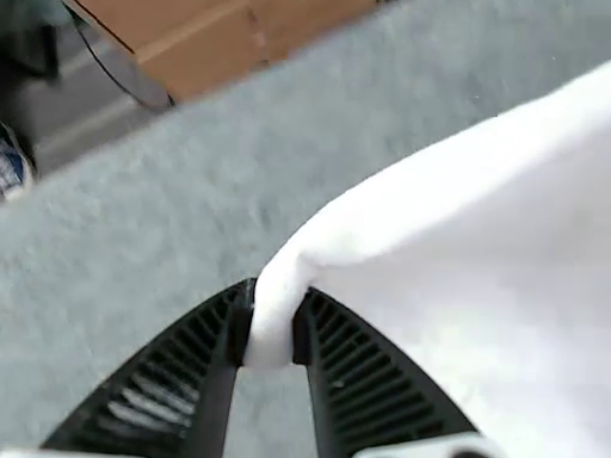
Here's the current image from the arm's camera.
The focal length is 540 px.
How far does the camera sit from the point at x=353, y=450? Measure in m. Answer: The camera is 0.082 m from the point at x=353, y=450.
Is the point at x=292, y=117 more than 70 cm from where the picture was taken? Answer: No.
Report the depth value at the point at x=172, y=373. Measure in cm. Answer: About 9.7 cm from the camera.
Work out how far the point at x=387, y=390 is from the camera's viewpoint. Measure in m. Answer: 0.093 m.
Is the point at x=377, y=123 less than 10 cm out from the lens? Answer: No.
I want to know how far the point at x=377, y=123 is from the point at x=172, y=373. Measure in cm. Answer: About 18.9 cm.
